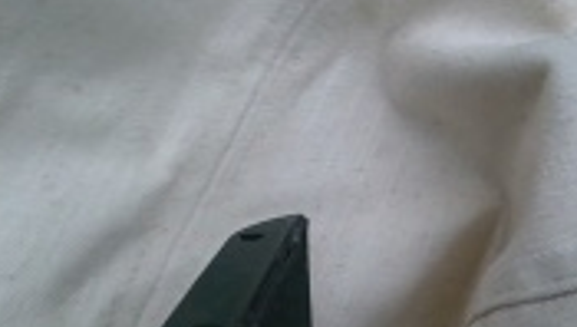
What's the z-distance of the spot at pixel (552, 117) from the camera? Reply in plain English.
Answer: As far as I can tell, the spot at pixel (552, 117) is 11.7cm from the camera.
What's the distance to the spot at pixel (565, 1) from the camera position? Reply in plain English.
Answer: Along the camera's viewing axis, the spot at pixel (565, 1) is 13.4cm out.
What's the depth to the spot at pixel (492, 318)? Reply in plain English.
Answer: The spot at pixel (492, 318) has a depth from the camera of 11.8cm.
